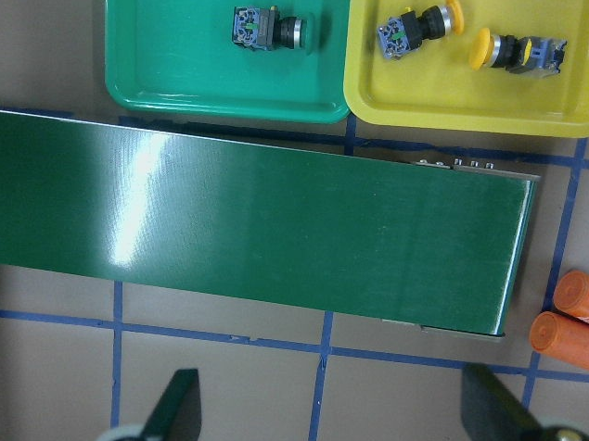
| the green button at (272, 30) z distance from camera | 409 mm |
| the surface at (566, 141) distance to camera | 441 mm |
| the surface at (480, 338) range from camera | 418 mm |
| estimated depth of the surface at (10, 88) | 467 mm |
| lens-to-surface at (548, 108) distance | 437 mm |
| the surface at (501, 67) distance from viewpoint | 412 mm |
